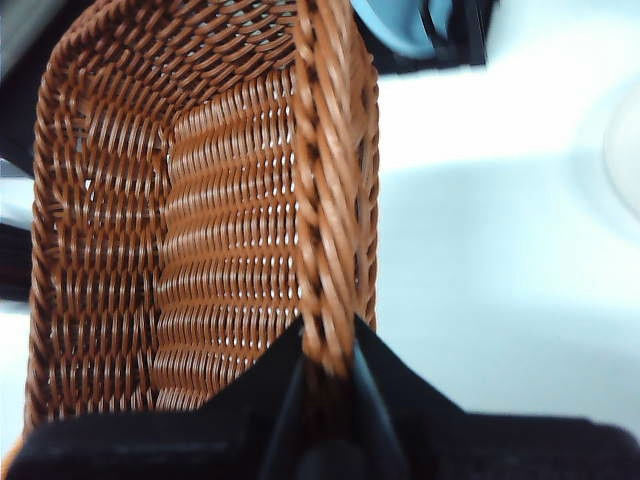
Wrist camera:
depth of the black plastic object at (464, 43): 18.7 in
